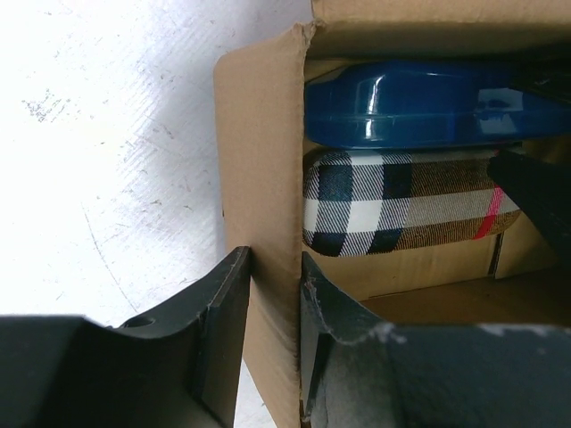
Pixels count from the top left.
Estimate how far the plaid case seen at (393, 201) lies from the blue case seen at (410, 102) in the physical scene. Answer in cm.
Roughly 5.1 cm.
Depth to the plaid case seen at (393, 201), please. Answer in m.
Roughly 0.183 m.
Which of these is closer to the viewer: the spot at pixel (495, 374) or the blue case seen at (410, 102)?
The spot at pixel (495, 374).
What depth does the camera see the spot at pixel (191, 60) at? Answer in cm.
Roughly 17.4 cm.
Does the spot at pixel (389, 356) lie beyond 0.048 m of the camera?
Nope.
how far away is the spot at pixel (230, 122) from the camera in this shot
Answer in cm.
Roughly 15.3 cm.
